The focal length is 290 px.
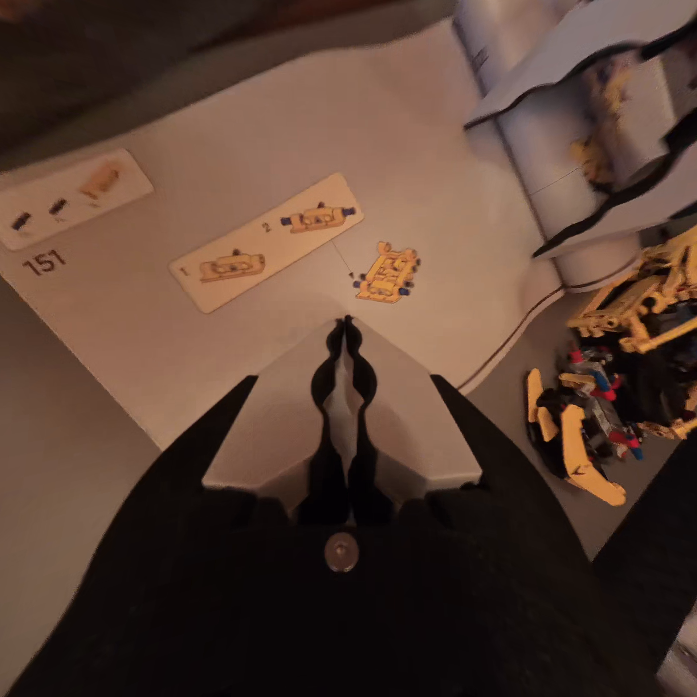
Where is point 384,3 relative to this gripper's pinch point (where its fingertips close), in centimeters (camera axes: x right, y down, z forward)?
(2.0, -17.8, 1.1)

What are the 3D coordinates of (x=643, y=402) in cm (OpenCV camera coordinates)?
(20.5, 3.8, 20.3)

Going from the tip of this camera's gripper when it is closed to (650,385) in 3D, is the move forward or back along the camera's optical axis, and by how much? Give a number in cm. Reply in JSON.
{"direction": "forward", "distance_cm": 5.1}

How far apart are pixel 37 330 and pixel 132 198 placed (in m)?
0.06

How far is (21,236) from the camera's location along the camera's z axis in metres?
0.11

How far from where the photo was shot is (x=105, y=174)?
0.379 ft

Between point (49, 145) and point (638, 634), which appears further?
point (638, 634)

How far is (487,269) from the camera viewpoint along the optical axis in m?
0.19

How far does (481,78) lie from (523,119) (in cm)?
3.7

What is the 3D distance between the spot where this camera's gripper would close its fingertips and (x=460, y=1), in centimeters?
20.0

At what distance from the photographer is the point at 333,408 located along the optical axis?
0.15 m

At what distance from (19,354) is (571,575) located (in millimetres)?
175

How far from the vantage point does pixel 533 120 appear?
0.18m

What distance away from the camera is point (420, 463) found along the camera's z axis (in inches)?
2.69

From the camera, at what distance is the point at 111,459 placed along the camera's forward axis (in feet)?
0.40

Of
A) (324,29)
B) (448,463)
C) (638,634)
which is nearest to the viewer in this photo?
(448,463)

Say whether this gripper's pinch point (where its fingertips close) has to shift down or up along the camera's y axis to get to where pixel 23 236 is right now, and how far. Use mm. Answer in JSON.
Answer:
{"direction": "up", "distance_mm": 26}

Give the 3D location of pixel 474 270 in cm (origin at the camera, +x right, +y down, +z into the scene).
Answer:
(7.9, -4.9, 18.3)

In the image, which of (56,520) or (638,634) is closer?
(56,520)

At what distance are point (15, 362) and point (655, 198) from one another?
11.58 inches

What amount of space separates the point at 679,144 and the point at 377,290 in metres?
0.15

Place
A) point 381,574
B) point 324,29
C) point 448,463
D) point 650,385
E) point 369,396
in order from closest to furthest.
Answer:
point 381,574 → point 448,463 → point 369,396 → point 324,29 → point 650,385

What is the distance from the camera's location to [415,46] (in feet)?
0.56

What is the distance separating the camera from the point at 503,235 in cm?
19.3

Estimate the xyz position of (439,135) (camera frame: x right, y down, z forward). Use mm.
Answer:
(54, -127, 175)

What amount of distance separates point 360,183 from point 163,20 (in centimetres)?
9.3

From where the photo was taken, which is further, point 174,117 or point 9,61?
point 174,117
